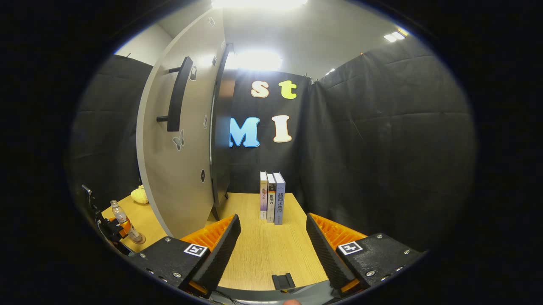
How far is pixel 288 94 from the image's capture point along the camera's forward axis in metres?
1.210

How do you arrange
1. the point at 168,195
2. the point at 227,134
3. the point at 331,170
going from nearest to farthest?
the point at 168,195 < the point at 227,134 < the point at 331,170

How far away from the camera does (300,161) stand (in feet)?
3.885

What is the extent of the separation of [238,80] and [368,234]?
173.0 centimetres

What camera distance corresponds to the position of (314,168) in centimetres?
106.8

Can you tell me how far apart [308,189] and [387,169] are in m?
0.681

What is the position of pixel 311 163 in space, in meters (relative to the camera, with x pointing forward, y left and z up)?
(1.085, -0.324, -0.078)

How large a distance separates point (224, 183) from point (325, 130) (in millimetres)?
867

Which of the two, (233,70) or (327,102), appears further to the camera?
(327,102)

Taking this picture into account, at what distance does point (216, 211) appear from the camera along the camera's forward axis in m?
0.532

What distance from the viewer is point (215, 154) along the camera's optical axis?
0.496 m

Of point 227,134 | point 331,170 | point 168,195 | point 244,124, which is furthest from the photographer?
point 244,124

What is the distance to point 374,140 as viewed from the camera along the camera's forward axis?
0.605 metres

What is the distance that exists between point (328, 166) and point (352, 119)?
0.430 metres

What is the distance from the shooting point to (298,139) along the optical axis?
119.3 cm

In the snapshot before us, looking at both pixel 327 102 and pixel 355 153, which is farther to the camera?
pixel 327 102

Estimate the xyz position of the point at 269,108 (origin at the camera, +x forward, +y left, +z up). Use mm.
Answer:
(1163, 24, 485)

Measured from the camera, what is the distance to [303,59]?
6.324 feet

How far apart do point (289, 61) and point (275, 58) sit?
0.980ft

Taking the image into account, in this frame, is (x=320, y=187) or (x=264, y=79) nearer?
(x=320, y=187)

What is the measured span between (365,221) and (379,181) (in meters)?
0.290

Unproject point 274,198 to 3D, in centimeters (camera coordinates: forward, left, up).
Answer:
(56.9, -0.9, -21.4)

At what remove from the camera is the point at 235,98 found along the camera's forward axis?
1091 mm
